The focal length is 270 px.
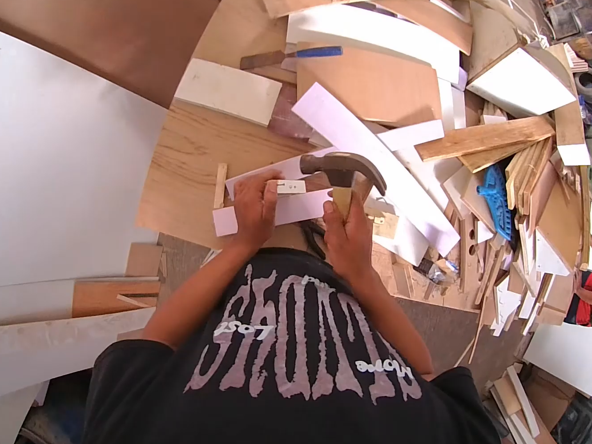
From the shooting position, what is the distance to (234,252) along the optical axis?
1.523 feet

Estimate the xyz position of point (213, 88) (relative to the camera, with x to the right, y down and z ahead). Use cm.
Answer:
(-19.3, -31.9, 57.5)

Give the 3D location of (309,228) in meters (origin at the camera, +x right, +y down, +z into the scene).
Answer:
(0.033, 0.017, 0.668)

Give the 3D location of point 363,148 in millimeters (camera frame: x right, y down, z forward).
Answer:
(154, -166, 593)

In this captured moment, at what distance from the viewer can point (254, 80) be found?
0.585 m

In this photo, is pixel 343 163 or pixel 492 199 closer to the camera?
pixel 343 163

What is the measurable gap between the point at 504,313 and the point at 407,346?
76.4 centimetres

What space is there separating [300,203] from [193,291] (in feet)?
1.047

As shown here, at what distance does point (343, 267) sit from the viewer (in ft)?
1.310

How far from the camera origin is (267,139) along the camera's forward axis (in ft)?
2.042

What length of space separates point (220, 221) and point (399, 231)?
17.94 inches

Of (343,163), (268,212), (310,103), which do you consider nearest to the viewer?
(343,163)

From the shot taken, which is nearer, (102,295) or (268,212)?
(268,212)

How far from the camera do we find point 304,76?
0.578 meters

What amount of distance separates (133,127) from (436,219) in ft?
3.958

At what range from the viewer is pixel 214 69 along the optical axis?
564mm

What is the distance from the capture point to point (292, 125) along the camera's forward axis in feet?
1.977

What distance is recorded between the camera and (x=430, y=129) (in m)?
0.615

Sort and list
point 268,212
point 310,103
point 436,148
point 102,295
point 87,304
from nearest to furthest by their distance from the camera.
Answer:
1. point 268,212
2. point 310,103
3. point 436,148
4. point 87,304
5. point 102,295

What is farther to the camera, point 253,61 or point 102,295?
point 102,295

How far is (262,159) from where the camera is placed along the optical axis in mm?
639

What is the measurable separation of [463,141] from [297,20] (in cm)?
53.8

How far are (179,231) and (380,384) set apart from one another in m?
0.531
